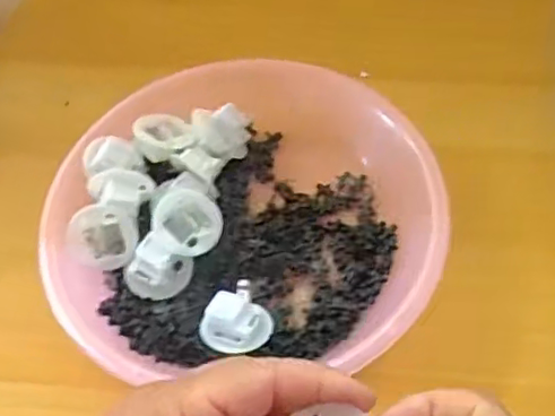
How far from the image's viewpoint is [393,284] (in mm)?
321

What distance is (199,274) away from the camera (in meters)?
0.343

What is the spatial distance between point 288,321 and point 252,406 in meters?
0.120

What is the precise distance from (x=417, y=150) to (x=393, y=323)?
93 millimetres

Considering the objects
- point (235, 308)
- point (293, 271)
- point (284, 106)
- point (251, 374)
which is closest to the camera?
point (251, 374)

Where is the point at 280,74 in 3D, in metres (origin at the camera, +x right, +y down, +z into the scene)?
(0.002, -0.075, 0.391)

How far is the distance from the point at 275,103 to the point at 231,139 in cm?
3.8

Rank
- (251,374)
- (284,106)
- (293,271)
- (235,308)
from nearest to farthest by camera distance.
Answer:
1. (251,374)
2. (235,308)
3. (293,271)
4. (284,106)

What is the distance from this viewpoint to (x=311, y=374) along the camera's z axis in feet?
0.735

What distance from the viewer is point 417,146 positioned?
346mm

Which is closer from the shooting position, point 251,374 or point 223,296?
point 251,374

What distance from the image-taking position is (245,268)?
0.346 m

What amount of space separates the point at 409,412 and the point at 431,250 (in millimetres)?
104

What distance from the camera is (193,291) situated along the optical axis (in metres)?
0.337

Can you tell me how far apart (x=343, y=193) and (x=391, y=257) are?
50 mm

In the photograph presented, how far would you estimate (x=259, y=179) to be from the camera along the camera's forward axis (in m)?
0.383

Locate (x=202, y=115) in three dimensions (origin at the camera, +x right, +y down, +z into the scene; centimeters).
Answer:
(-4.0, -5.0, 37.5)

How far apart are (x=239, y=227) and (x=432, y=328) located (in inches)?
4.36

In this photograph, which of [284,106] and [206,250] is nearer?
[206,250]

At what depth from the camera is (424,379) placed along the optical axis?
33.3cm

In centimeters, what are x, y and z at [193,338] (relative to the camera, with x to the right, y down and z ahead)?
(-3.8, 6.0, 31.9)

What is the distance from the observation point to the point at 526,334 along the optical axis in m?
0.330

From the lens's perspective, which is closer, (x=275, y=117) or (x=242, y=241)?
(x=242, y=241)
